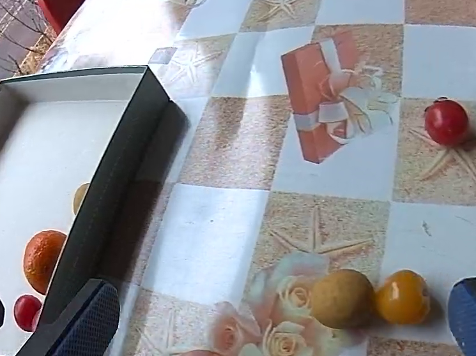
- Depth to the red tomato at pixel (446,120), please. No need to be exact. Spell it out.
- eighteen centimetres
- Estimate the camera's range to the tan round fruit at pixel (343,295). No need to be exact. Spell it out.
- fifteen centimetres
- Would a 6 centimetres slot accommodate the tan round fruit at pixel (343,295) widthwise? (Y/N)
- Y
